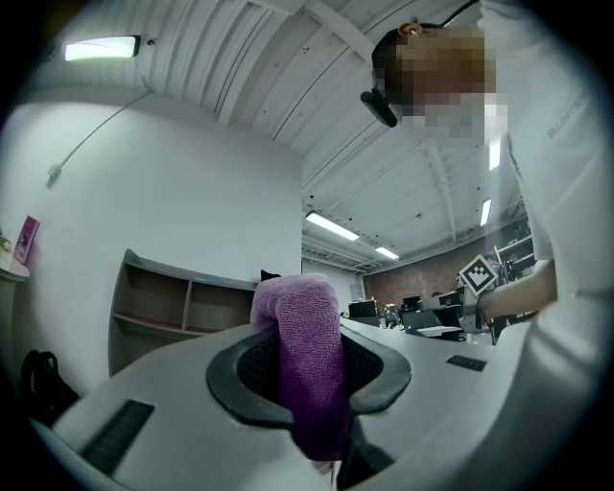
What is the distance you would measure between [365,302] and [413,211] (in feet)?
7.053

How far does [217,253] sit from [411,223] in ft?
12.425

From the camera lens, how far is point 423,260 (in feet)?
13.661

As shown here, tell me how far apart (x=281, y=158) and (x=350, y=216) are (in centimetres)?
186.9

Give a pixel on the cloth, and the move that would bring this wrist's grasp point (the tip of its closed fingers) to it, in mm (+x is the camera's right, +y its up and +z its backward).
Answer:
(308, 368), offset (-7, -28, 33)

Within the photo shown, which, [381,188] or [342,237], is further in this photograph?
[342,237]

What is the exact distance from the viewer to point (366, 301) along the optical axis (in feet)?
8.401

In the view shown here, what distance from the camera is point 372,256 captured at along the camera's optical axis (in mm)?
4622

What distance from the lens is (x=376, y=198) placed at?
7.781 feet

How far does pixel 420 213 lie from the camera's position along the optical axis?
8.635 ft

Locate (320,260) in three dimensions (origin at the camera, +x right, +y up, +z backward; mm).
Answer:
(458, -487, -4510)

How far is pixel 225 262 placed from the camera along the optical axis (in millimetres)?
751

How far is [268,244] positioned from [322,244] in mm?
2837

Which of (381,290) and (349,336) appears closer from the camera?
(349,336)

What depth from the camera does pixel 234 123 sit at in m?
1.178

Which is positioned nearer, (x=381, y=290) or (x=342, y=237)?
(x=342, y=237)

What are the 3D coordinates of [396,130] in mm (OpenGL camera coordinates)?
(1075, 1361, -1289)

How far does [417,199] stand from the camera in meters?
2.303
